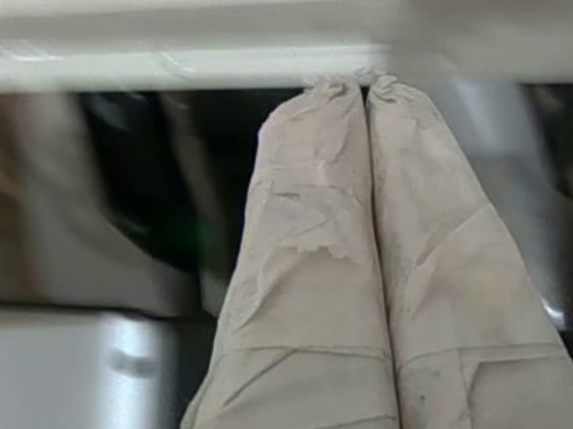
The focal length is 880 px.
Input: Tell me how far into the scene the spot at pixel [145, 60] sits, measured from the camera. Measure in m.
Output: about 0.352 metres
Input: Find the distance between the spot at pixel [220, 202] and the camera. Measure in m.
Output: about 0.868 metres
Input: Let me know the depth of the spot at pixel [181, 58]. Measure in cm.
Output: about 34.9 centimetres
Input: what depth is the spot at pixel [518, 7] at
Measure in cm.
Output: about 32.3 centimetres
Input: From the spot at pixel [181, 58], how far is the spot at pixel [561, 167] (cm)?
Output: about 51.3 centimetres
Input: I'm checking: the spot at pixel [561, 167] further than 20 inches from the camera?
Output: yes
